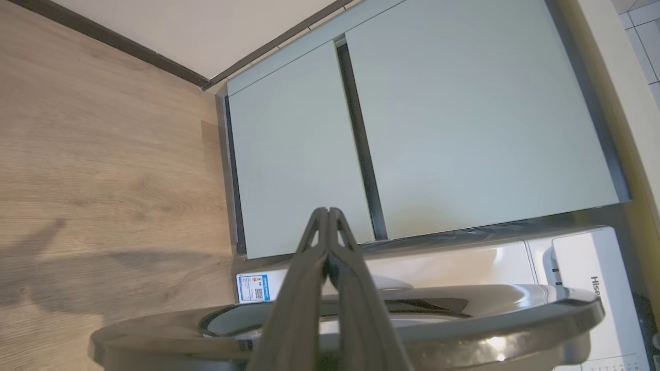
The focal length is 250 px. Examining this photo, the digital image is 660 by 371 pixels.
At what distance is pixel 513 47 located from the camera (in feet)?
1.417

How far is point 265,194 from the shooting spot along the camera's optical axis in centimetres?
68.7

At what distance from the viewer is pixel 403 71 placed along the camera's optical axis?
52.6cm

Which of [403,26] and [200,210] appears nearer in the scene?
[403,26]

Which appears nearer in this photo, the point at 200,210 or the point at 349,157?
the point at 349,157

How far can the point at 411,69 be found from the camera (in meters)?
0.517

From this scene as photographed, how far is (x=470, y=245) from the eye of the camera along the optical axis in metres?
0.450

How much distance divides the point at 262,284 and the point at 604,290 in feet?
2.234

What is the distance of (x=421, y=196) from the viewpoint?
0.485 metres

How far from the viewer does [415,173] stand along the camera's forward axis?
19.44 inches

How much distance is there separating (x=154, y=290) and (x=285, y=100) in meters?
0.551

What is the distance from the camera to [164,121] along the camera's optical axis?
27.96 inches

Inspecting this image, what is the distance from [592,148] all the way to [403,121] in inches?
11.81

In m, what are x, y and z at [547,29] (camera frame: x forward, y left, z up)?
(0.408, -0.373, 0.256)

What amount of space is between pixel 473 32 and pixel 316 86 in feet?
1.146

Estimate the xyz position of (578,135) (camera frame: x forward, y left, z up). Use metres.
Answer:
(0.379, -0.392, 0.070)

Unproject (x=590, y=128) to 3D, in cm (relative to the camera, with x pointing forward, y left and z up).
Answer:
(37.2, -40.7, 8.0)

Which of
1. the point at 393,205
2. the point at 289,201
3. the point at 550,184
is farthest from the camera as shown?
the point at 289,201

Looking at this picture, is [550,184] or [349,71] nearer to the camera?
[550,184]

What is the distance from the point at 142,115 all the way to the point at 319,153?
1.605ft

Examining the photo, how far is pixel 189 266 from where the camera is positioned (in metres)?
0.632

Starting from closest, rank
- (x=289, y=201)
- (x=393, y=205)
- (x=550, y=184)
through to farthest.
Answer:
(x=550, y=184)
(x=393, y=205)
(x=289, y=201)

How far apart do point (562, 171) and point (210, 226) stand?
79.6 cm
